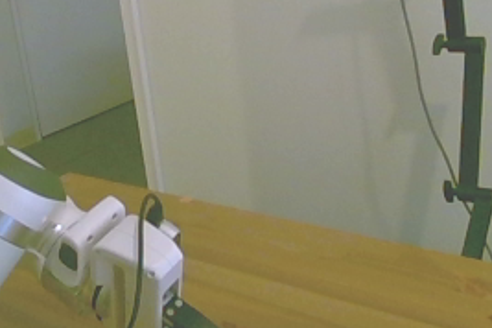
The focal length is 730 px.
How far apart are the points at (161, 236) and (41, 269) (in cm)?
14.6
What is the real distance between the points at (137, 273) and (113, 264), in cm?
3.6
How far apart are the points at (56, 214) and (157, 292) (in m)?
0.133
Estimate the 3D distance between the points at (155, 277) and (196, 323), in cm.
6.5
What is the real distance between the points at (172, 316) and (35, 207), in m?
0.155
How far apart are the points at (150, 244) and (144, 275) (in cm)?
2.7
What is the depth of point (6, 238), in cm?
64.1
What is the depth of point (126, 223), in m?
0.640
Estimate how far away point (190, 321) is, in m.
0.637
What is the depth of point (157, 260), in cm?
60.8
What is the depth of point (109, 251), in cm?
62.5
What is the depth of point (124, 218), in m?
0.647
